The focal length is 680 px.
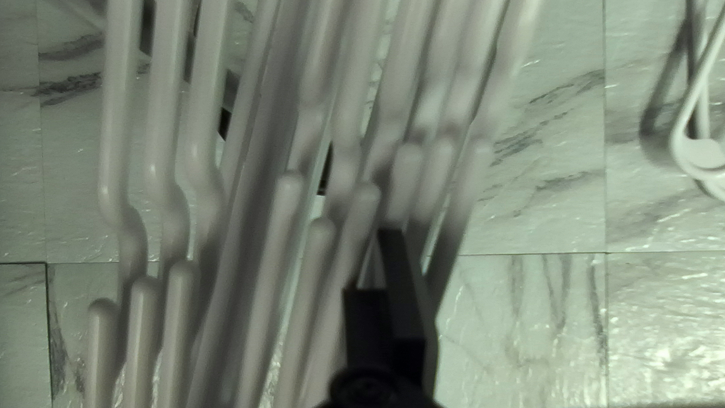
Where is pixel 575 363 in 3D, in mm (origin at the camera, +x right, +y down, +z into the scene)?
(110, 83, 362)

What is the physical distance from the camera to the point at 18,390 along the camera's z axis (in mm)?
385

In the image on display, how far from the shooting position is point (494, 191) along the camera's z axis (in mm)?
371

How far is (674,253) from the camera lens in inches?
14.18

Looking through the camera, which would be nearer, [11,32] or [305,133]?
[305,133]

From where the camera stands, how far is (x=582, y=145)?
36.8 cm

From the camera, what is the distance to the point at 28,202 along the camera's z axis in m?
0.391

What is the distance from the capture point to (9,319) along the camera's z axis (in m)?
0.388

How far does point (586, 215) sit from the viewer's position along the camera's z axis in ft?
1.200

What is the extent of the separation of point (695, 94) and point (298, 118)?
254 millimetres

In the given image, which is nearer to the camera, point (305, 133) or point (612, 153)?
point (305, 133)

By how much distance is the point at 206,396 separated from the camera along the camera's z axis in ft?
0.552

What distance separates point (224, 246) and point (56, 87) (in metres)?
0.278

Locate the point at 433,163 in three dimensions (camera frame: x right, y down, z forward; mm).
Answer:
(16, -9, 158)

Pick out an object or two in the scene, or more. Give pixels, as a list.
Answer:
- hanging hangers (281, 240)

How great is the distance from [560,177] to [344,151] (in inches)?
9.06

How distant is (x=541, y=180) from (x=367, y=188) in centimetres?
22.9
